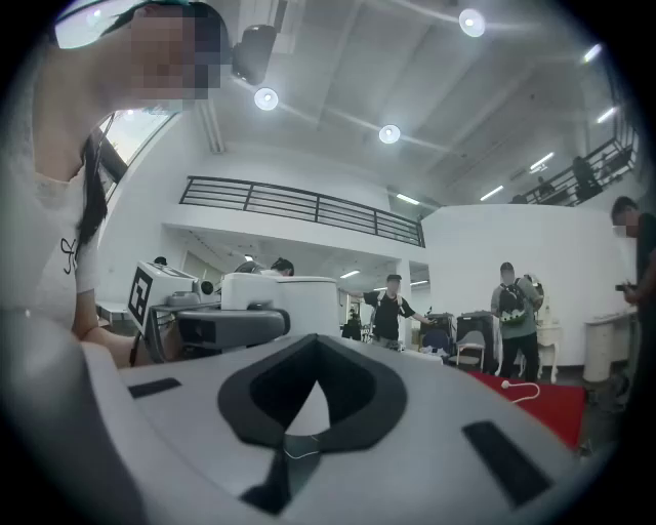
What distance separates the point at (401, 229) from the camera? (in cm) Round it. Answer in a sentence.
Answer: From the lens, the point at (401, 229) is about 386 centimetres away.
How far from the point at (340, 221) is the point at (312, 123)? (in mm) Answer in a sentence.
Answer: As the crow flies, the point at (312, 123) to the point at (340, 221) is 2551 millimetres.
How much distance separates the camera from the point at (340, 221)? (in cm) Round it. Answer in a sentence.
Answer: From the lens, the point at (340, 221) is about 344 centimetres away.
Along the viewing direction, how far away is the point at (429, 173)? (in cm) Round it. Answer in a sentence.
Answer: The point at (429, 173) lies at roughly 407 centimetres from the camera.
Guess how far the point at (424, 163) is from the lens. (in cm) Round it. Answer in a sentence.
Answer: The camera sees the point at (424, 163) at a depth of 380 centimetres.
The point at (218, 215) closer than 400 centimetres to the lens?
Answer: Yep
